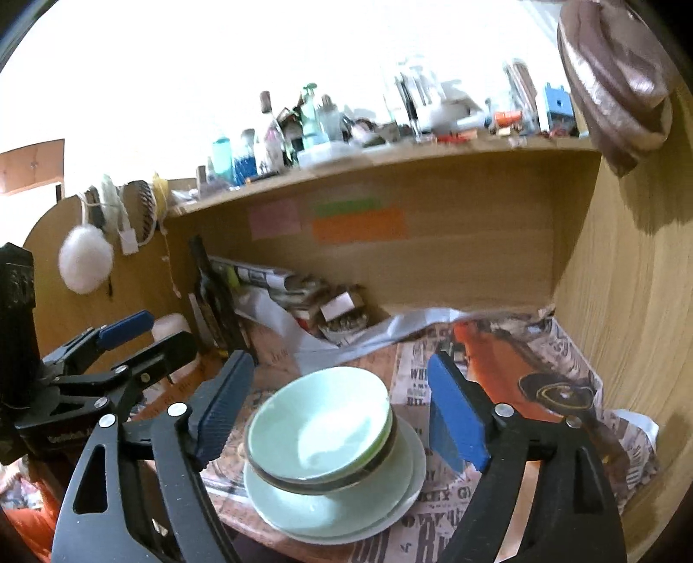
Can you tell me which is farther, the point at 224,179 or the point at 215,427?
the point at 224,179

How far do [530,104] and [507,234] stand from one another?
0.847 feet

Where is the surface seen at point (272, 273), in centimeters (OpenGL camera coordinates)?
(-14.5, 1.7, -50.8)

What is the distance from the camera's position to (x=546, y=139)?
213 mm

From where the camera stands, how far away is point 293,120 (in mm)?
463

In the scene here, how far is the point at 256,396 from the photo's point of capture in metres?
0.407

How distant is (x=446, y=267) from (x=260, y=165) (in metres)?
0.399

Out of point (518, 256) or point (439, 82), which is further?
point (518, 256)

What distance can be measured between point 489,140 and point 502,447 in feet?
0.997

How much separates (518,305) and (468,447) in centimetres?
53.1

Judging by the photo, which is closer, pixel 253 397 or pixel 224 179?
pixel 253 397

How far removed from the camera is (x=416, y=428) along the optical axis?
0.989 ft

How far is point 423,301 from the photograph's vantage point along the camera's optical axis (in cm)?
56.0

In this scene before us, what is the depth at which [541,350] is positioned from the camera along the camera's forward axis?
0.382 metres

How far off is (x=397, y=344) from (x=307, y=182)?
0.344 m

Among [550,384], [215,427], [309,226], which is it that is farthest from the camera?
[309,226]

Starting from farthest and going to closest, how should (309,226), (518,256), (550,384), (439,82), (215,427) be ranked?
(309,226) → (518,256) → (439,82) → (550,384) → (215,427)

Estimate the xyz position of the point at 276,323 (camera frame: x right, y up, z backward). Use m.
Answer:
(-0.139, -0.083, -0.515)

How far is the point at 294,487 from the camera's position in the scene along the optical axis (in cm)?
16.3

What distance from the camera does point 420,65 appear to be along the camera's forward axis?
0.364m

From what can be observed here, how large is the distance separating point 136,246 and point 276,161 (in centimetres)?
31.5

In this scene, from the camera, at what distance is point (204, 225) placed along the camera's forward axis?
0.573m

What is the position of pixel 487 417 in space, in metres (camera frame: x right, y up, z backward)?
(0.045, -0.043, -0.068)
